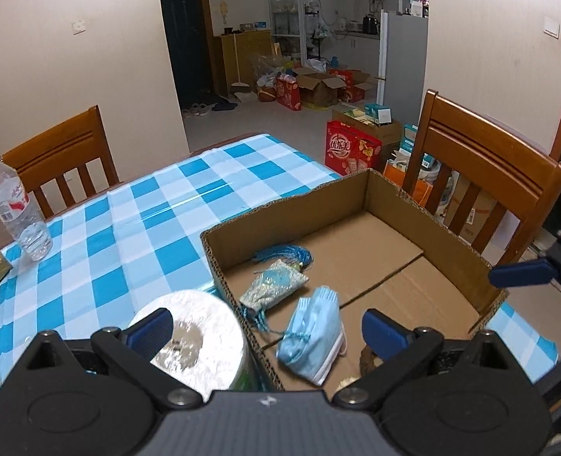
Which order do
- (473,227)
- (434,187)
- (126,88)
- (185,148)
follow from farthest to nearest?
(185,148)
(126,88)
(473,227)
(434,187)

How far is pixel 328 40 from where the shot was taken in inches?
145.61

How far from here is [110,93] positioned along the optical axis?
4.952ft

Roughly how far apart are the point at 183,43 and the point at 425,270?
3.84 m

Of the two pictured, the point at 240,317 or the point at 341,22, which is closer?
the point at 240,317

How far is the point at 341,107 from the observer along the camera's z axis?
291.3 cm

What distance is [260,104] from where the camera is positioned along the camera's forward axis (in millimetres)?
3120

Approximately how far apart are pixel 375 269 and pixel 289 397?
0.30 meters

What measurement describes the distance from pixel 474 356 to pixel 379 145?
166.5 cm

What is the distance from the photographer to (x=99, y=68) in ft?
4.51

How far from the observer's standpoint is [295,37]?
322.9 cm

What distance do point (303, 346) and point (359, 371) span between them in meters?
0.07

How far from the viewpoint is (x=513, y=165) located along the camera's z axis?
44.3 cm

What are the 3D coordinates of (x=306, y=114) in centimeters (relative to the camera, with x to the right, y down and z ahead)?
(27.0, -113.4, 277.1)

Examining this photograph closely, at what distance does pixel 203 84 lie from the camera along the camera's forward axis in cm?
345.2

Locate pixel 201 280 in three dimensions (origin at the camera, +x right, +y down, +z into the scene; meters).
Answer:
(-0.099, 0.065, 0.354)

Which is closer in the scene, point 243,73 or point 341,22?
point 243,73

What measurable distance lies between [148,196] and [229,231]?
0.27 meters

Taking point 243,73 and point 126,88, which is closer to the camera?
point 126,88

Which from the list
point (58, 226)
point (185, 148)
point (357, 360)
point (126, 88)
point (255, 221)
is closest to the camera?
point (357, 360)

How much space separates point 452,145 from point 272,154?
1.350 feet

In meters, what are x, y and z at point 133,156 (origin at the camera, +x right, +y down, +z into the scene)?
(-1.037, -0.521, 1.846)

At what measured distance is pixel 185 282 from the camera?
0.35 metres
